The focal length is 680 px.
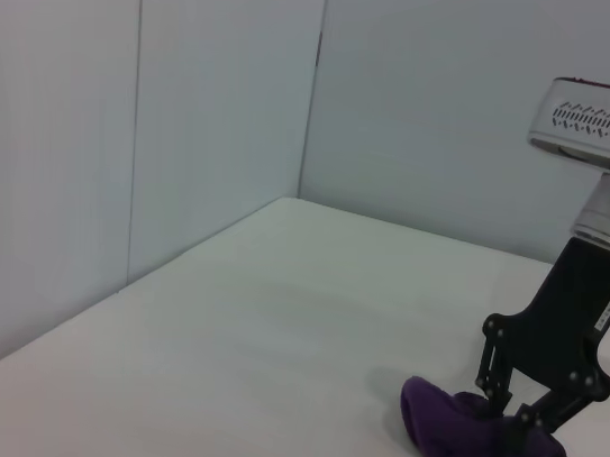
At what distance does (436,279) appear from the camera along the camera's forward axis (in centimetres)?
78.1

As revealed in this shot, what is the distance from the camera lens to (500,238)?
0.928 meters

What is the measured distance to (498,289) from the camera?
2.558 feet

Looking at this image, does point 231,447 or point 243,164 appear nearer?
point 231,447

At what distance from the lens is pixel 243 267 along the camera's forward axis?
0.726 metres

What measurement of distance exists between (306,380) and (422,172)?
18.58 inches

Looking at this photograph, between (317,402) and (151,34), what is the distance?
0.328 meters

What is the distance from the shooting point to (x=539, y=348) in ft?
1.421

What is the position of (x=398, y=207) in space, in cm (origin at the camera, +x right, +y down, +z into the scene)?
(13.1, -3.0, 96.9)

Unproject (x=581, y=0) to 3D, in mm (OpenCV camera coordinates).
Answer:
(317, -262, 812)

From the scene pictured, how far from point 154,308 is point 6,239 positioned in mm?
164

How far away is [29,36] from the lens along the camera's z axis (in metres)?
0.450

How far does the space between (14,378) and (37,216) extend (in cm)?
12.0

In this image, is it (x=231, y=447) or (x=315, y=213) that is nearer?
(x=231, y=447)

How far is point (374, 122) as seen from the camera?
37.28 inches

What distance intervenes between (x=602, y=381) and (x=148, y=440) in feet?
0.940

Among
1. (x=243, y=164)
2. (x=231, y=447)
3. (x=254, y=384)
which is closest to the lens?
(x=231, y=447)

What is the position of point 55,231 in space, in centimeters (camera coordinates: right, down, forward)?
(-19.5, 0.3, 53.1)

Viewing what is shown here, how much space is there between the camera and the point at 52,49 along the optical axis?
1.547 feet

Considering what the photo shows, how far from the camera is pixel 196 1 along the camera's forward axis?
620 mm

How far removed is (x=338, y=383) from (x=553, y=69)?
20.10 inches

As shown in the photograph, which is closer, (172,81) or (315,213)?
(172,81)

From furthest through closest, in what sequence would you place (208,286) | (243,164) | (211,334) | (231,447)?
(243,164) > (208,286) > (211,334) > (231,447)
